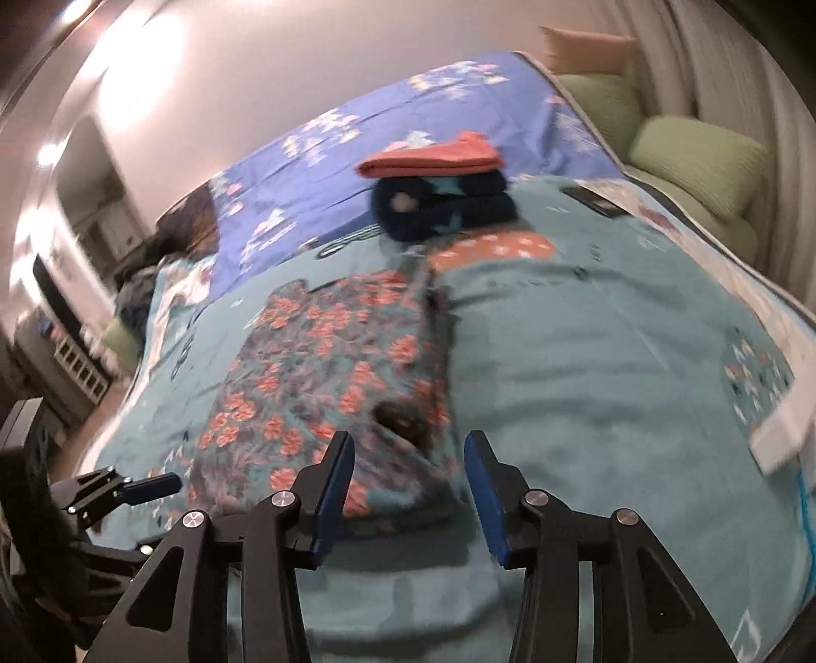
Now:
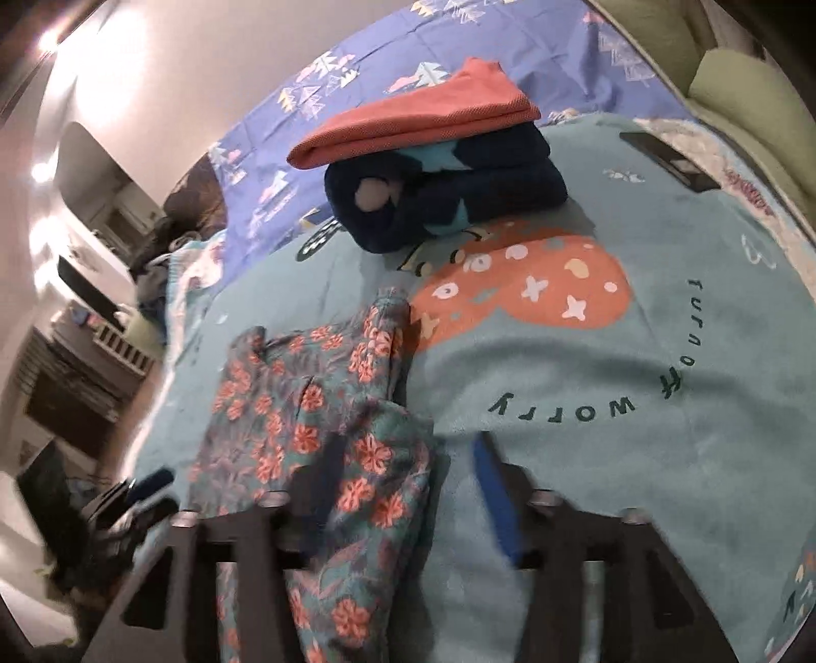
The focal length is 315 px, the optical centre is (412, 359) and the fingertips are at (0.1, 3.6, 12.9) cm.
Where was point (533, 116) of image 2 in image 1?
[503, 166]
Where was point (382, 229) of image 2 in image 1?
[404, 226]
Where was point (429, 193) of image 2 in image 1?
[436, 207]
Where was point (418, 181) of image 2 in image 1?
[429, 201]
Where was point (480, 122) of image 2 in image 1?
[473, 167]
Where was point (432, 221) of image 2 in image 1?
[438, 223]
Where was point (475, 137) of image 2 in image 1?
[469, 175]
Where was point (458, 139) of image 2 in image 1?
[459, 176]
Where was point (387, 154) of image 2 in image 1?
[416, 178]
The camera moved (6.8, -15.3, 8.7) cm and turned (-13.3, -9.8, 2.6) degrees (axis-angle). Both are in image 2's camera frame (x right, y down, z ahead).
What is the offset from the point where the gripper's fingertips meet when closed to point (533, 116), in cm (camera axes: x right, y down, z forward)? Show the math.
Match in image 1: (503, 166)
Lens distortion: too large to triangulate
Estimated depth ≈ 16.7 cm
Right of the camera ≈ 8.9 cm
Down from the camera ≈ -17.9 cm
From the fingertips = (right, down, depth) - fingertips = (8.9, -17.9, 16.7) - (0.1, 3.6, 12.9) = (8.8, -21.5, 3.8) cm
Is that point where the fingertips would close? no
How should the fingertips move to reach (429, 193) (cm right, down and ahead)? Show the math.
Match in image 1: (436, 207)
Lens distortion: too large to triangulate
Estimated depth ≈ 22.0 cm
Right of the camera ≈ 1.3 cm
Down from the camera ≈ -12.9 cm
From the fingertips = (right, down, depth) - fingertips = (1.3, -12.9, 22.0) - (0.1, 3.6, 12.9) = (1.2, -16.5, 9.1) cm
Is that point where the fingertips would close? no
